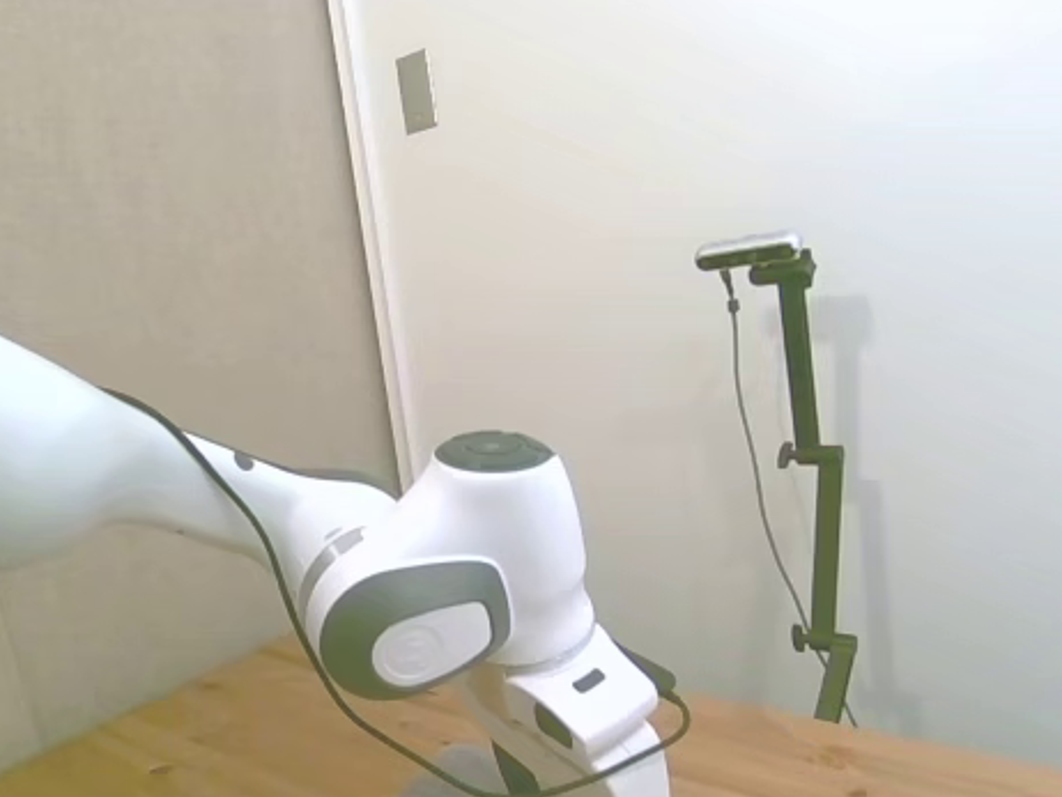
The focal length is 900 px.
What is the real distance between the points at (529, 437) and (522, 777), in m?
0.293
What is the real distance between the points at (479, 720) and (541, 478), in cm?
24.7
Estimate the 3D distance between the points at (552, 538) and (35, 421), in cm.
27.3
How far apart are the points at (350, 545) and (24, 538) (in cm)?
17.2
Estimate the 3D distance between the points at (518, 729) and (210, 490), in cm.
26.5
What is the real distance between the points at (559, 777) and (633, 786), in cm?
7.5
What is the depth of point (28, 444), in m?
0.383
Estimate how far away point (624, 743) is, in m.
0.543
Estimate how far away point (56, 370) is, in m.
0.415
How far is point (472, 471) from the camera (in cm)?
49.7
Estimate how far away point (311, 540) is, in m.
0.543
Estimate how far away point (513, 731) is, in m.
0.635
